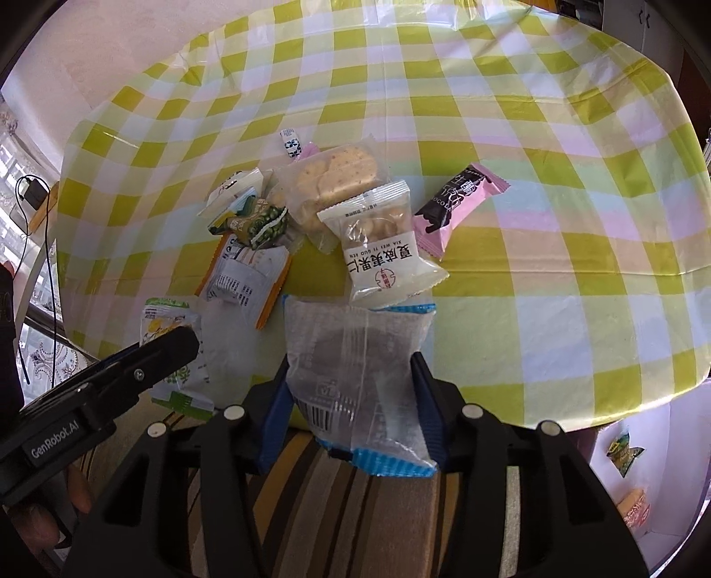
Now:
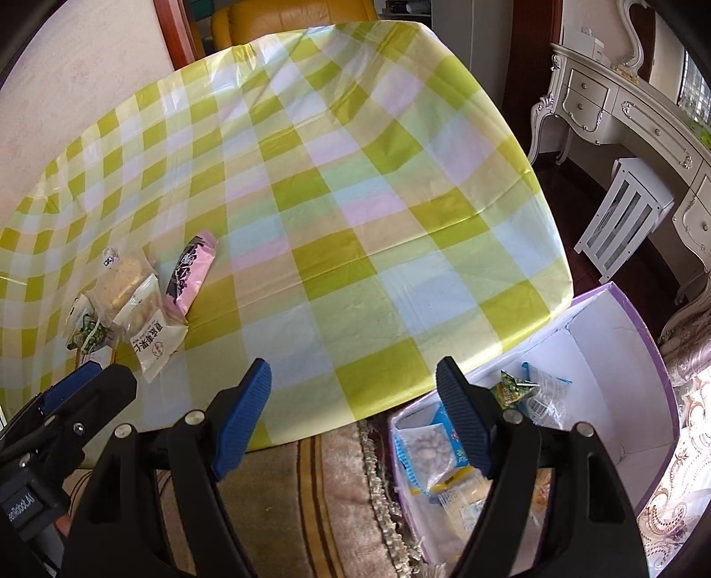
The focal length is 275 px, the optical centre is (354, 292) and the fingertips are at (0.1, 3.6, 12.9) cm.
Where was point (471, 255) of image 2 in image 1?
[673, 310]
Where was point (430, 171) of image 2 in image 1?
[657, 217]
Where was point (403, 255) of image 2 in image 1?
[642, 287]
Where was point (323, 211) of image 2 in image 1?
[584, 207]
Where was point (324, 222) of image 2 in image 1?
[586, 219]
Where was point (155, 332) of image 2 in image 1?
[393, 256]
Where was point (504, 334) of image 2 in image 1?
[676, 388]
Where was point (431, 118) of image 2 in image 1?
[667, 169]
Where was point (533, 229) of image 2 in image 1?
[707, 310]
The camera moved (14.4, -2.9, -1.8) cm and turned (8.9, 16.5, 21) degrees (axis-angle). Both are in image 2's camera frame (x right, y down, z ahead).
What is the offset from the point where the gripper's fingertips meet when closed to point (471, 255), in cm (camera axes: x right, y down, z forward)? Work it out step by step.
Same point in image 1: (673, 310)
Lens distortion: too large to triangulate
Depth ~ 21.4 cm
Right of the camera ~ 9.8 cm
Down from the camera ~ -3.1 cm
From the fingertips = (right, down, depth) - fingertips = (9.8, -3.1, 21.4) - (0.1, 3.6, 12.9) = (9.7, -6.7, 8.5) cm
Between the fingers? no
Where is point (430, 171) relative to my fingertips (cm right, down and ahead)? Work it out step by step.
Same point in image 1: (657, 217)
Lens distortion: too large to triangulate
Depth ~ 25.6 cm
Right of the camera ~ 7.9 cm
Down from the camera ~ -12.5 cm
From the fingertips = (right, down, depth) - fingertips = (7.9, -12.5, 25.6) - (0.1, 3.6, 12.9) = (7.8, -16.1, 12.7) cm
Between the fingers? no
